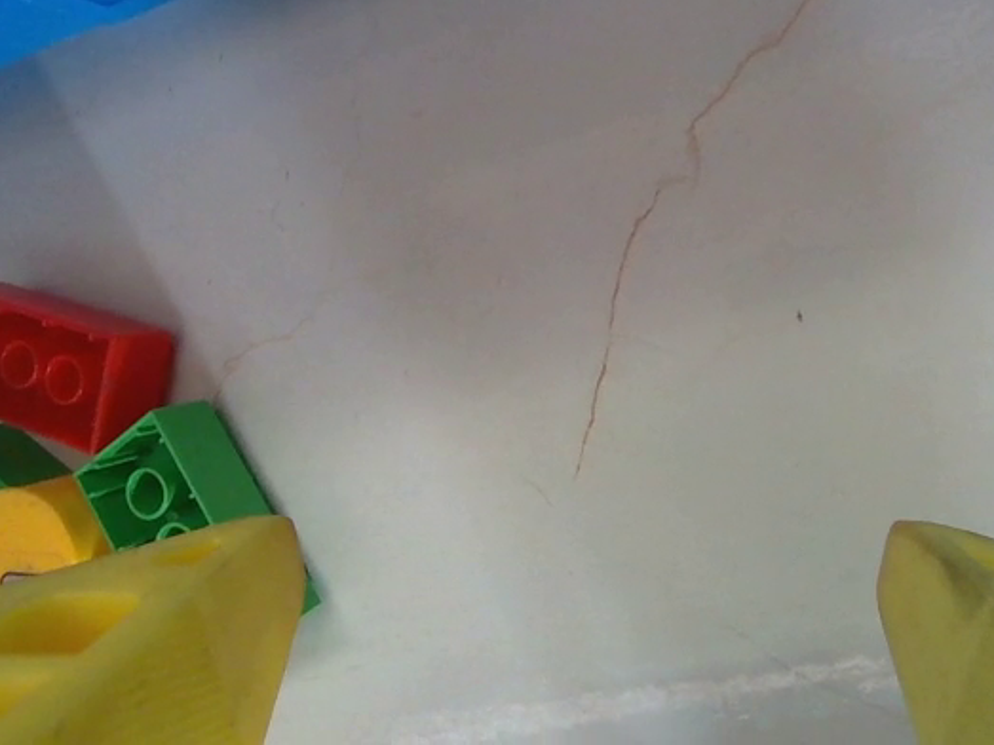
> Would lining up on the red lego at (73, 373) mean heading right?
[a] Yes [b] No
b
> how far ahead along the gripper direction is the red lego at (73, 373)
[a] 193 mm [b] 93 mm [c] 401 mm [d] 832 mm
b
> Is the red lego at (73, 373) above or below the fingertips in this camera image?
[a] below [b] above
b
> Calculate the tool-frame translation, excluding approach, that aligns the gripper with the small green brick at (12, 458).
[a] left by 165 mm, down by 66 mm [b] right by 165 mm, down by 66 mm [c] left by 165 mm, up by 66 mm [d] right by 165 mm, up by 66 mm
a
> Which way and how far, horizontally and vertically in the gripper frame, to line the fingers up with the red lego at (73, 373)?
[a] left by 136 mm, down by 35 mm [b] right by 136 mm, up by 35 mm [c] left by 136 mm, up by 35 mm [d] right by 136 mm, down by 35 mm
a
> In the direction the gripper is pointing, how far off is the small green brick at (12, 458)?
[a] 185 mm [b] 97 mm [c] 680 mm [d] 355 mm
b
